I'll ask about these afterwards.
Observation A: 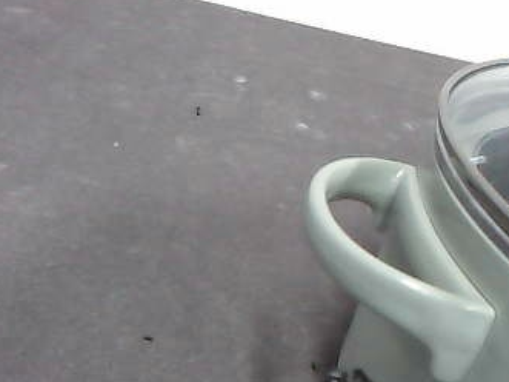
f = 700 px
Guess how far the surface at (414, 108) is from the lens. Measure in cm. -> 61.9 cm
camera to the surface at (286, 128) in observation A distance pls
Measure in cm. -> 52.4 cm
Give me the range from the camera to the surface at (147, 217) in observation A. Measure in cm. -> 38.6 cm
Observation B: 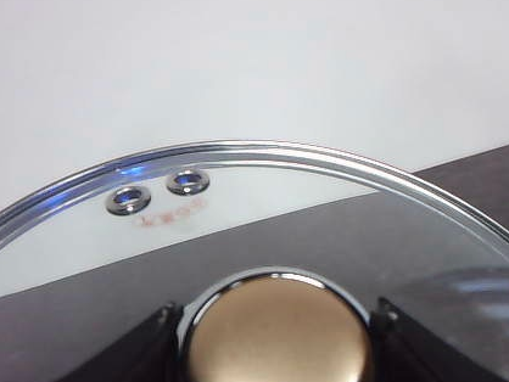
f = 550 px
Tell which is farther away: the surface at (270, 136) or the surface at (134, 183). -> the surface at (270, 136)
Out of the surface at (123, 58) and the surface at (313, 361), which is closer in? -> the surface at (313, 361)
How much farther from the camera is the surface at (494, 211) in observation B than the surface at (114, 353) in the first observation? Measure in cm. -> 59.0 cm
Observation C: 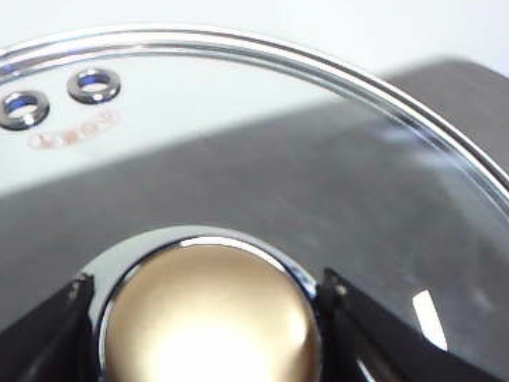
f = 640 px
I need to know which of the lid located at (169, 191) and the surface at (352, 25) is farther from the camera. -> the surface at (352, 25)
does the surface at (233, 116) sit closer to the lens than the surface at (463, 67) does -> yes
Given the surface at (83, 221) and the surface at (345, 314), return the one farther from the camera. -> the surface at (83, 221)
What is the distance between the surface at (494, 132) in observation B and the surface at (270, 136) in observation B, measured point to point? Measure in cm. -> 45.8 cm
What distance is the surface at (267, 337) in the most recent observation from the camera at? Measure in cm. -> 9.8 cm
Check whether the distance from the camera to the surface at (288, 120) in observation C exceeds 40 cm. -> yes
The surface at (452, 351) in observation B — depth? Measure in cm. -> 9.9 cm
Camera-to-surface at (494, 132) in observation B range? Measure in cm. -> 104.0 cm
